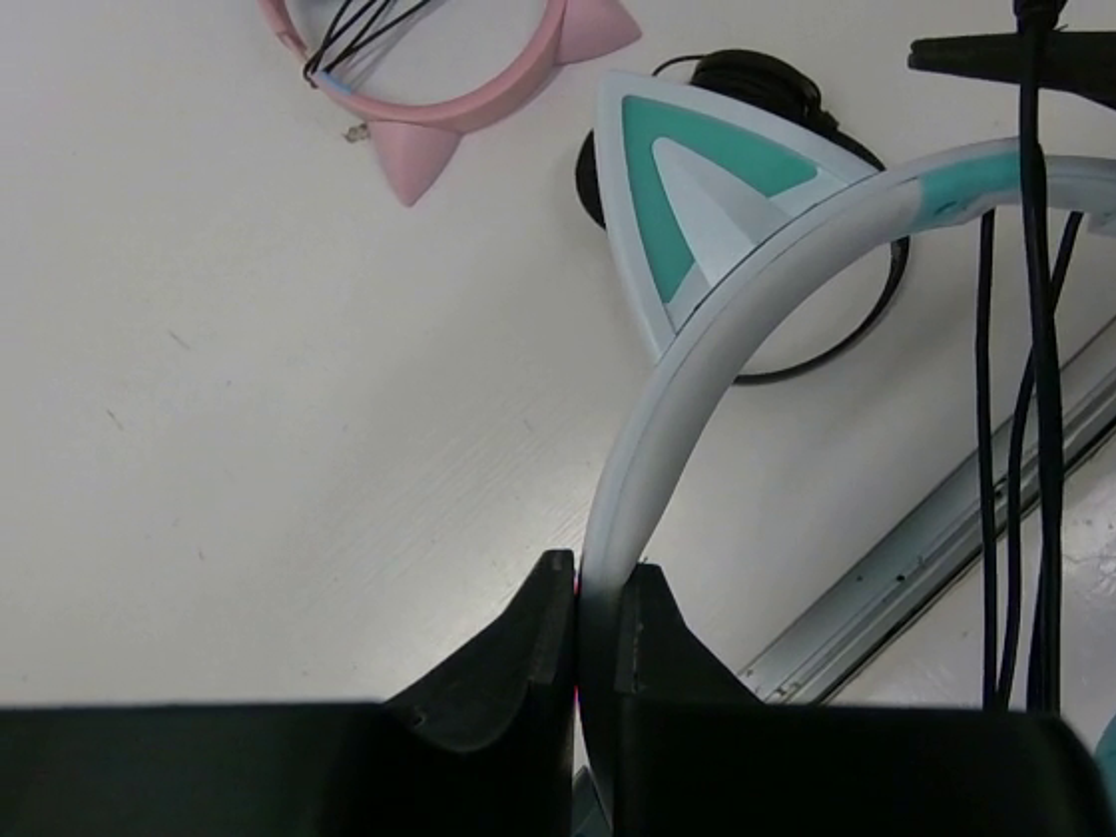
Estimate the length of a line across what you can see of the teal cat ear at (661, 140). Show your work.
True size: about 4.0 cm
Endpoints: (606, 76), (753, 247)
Size in pixels = sqrt((753 - 606)^2 + (247 - 76)^2) = 225 px
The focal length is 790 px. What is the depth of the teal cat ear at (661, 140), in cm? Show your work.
Distance = focal length * true size / size in pixels = 790 * 4.0 / 225 = 14.0 cm
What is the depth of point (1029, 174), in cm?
13.2
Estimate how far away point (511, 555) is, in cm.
45.1
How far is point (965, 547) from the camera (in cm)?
42.7
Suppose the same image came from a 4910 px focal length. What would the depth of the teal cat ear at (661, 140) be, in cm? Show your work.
Distance = focal length * true size / size in pixels = 4910 * 4.0 / 225 = 87.3 cm
